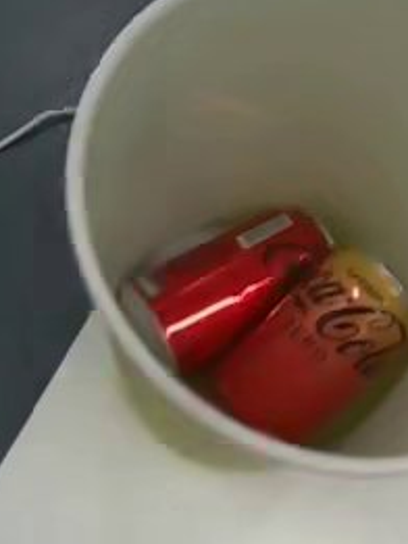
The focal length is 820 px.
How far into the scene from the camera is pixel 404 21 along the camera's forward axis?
1.150 feet

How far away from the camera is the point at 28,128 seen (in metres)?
1.409

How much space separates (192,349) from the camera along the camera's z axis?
1.437 feet

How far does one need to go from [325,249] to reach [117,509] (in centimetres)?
19.5

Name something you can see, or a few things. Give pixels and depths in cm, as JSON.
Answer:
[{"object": "can", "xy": [325, 347], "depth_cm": 41.0}]

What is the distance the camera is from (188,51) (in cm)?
35.0

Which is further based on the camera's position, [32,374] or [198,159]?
[32,374]

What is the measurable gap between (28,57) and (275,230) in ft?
3.627

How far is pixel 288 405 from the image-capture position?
1.374ft

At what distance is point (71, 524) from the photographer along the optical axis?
470 mm

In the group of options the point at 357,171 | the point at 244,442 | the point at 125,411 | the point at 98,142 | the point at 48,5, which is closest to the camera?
the point at 244,442

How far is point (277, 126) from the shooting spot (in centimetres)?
43.1

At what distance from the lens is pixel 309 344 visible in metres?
0.413

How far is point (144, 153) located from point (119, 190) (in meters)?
0.025

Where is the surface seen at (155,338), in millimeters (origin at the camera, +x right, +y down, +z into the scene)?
(-26, 36, 439)

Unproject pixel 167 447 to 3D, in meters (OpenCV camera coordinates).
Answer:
(-0.022, 0.106, 0.492)

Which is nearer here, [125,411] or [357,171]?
[357,171]

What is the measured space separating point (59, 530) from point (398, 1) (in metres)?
0.333
